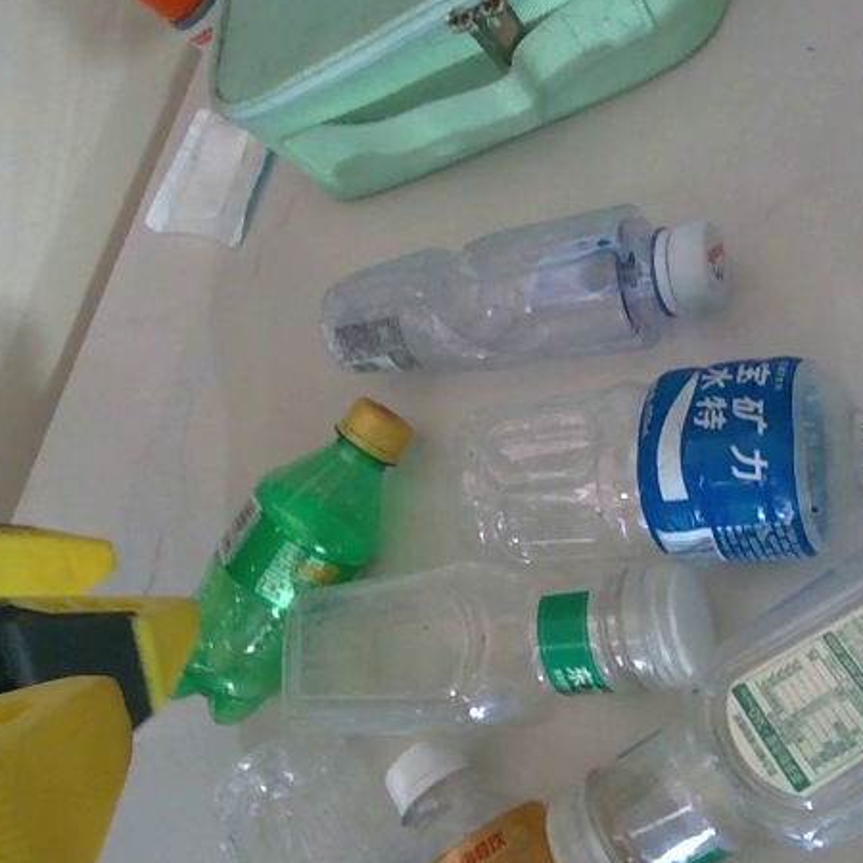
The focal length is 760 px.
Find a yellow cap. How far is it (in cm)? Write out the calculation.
Location: (371, 428)
Opposite edges: (348, 412), (403, 448)
Size in pixels = sqrt((403 - 348)^2 + (448 - 412)^2) = 66 px
Physical size ≈ 2.8 cm
Distance from the camera = focal length * physical size / size in pixels = 760 * 2.8 / 66 = 32.2 cm
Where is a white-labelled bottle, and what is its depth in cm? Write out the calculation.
Location: (589, 284)
Opposite edges: (512, 228), (534, 358)
Size in pixels = sqrt((534 - 512)^2 + (358 - 228)^2) = 132 px
Physical size ≈ 5.2 cm
Distance from the camera = focal length * physical size / size in pixels = 760 * 5.2 / 132 = 29.9 cm
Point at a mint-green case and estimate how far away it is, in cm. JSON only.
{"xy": [371, 85], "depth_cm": 33.7}
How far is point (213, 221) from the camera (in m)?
0.509
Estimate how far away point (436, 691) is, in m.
0.256
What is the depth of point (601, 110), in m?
0.355
